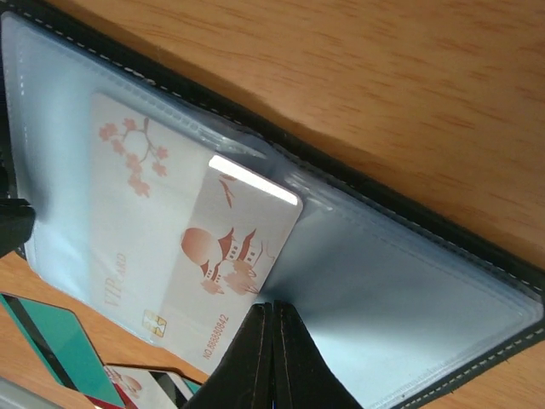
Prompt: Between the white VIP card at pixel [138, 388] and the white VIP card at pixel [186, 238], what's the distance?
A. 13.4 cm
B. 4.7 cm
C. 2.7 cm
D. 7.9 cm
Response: A. 13.4 cm

